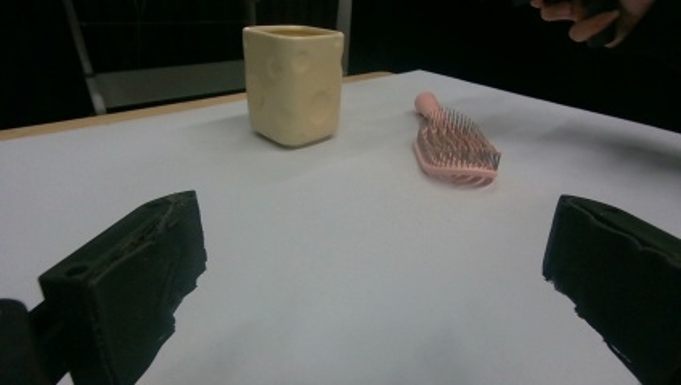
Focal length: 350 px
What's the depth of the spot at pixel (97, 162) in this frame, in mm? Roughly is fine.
319 millimeters

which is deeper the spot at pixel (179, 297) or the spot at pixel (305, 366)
the spot at pixel (305, 366)

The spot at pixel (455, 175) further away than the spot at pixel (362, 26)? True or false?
false

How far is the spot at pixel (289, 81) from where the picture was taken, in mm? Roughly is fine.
327 millimeters

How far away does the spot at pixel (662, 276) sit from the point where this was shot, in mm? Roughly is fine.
60 millimeters

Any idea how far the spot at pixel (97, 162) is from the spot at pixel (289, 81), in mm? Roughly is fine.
193 millimeters

